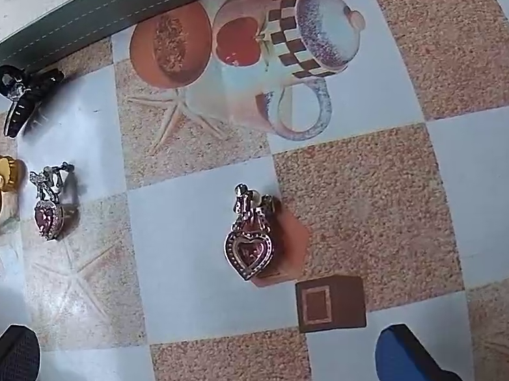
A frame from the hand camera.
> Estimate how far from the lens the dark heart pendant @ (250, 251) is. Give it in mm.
149
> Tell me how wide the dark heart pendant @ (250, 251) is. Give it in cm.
1.8
